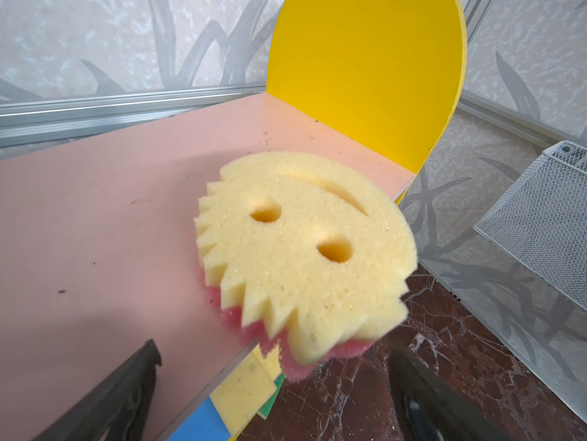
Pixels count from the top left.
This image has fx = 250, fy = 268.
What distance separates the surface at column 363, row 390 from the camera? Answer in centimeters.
Depth: 48.8 cm.
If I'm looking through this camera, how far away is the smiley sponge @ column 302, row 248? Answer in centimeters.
Depth: 10.3 cm.
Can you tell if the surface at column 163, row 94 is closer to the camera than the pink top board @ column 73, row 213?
no
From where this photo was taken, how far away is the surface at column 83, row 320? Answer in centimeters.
10.2 cm, roughly.
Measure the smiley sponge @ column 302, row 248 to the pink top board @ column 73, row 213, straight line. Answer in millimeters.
139 mm or so.
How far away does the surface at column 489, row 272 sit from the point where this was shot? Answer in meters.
Estimated at 0.673 m.
